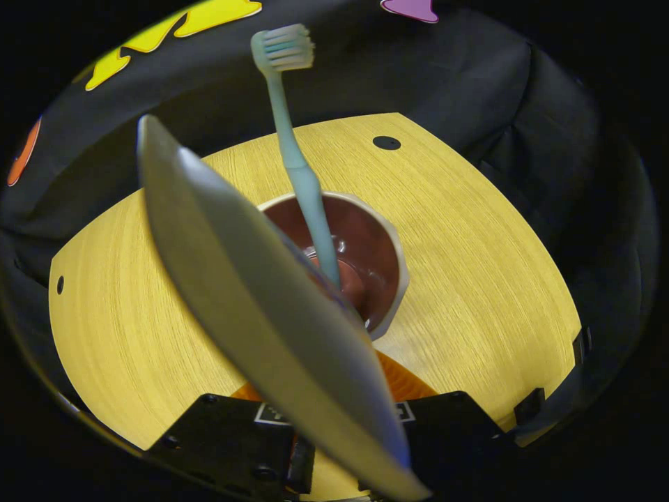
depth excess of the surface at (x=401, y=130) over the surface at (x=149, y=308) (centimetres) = 16.5
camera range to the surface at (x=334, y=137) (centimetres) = 38.5
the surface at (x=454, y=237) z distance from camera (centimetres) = 30.7
